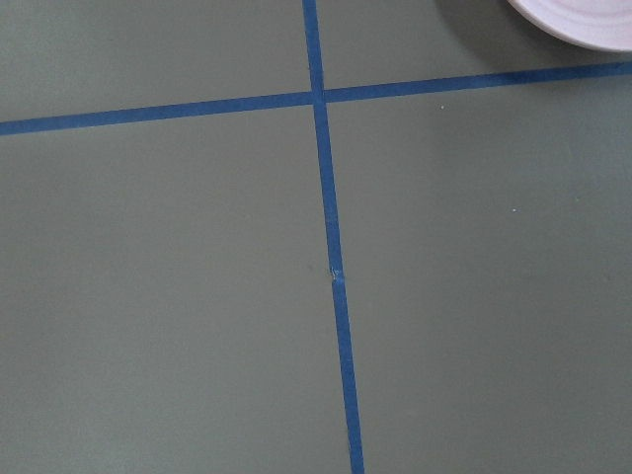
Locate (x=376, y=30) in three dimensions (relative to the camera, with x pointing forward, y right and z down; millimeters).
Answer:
(348, 46, -159)

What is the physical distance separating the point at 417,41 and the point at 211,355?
28.5 cm

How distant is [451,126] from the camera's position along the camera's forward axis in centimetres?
35.1

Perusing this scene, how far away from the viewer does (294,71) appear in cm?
34.7

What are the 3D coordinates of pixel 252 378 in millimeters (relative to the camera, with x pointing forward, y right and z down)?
(351, -49, 106)

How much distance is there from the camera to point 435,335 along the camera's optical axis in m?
0.35

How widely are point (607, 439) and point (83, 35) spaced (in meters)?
0.51

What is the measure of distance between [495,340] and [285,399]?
0.551ft

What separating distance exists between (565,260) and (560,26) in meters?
0.17

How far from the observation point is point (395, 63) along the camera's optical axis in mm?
349

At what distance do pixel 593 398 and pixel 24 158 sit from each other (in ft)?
1.56

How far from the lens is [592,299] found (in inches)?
14.04

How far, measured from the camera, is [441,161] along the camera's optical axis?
351mm

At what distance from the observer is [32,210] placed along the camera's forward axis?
344 mm

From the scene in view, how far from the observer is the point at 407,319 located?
1.160ft

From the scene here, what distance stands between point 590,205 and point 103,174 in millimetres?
373

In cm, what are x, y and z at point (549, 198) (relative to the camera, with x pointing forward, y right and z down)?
(35.4, 18.0, -3.1)

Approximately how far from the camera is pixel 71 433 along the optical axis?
13.73 inches
